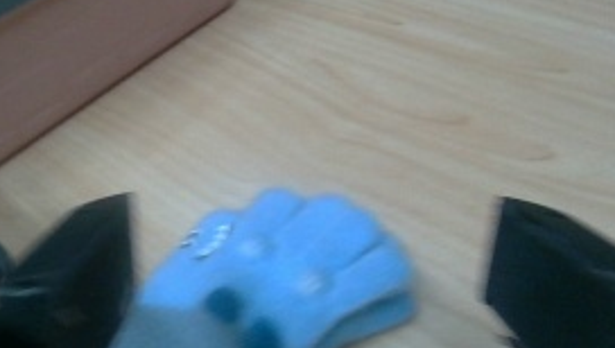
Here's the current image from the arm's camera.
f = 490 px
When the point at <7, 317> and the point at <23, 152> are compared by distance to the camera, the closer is the point at <7, 317>.
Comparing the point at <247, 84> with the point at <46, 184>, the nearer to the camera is the point at <46, 184>.
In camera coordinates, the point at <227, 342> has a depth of 17.2 centimeters.
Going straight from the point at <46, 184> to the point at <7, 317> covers 22.3 centimeters.
